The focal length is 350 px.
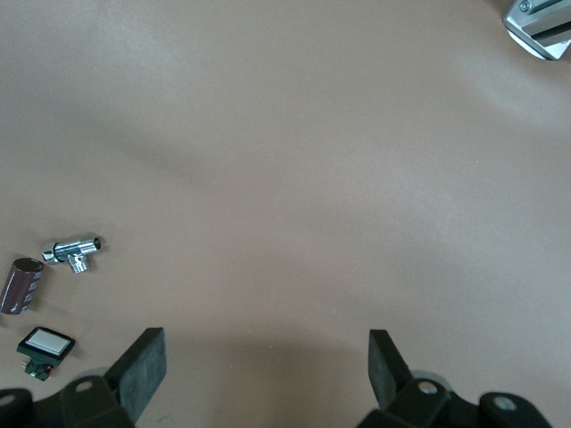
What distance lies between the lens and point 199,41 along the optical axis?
1.209ft

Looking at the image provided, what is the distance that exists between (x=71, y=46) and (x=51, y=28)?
0.024 metres

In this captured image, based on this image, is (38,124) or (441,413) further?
(38,124)

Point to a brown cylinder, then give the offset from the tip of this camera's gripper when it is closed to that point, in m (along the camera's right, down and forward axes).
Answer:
(20,285), offset (-0.297, 0.016, 0.228)

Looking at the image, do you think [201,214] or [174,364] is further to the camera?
[174,364]

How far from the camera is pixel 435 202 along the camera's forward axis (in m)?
0.429

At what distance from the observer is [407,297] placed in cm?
45.6

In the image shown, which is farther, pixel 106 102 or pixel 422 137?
pixel 422 137

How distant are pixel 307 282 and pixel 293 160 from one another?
154 millimetres

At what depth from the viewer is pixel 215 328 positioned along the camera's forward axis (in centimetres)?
44.8

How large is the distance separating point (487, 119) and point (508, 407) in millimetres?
400

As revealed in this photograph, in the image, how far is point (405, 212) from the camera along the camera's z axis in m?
0.429

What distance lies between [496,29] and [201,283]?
45.5cm

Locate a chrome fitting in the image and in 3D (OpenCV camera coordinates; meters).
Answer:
(73,253), at (-0.246, 0.041, 0.393)

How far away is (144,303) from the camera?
434mm

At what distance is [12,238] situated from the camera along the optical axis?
404 millimetres

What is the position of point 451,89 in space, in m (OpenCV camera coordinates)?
(0.190, -0.149, 0.399)

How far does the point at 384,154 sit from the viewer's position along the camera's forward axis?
0.411 m

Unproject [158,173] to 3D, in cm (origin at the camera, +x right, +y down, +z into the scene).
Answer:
(-15.0, -5.1, 39.8)
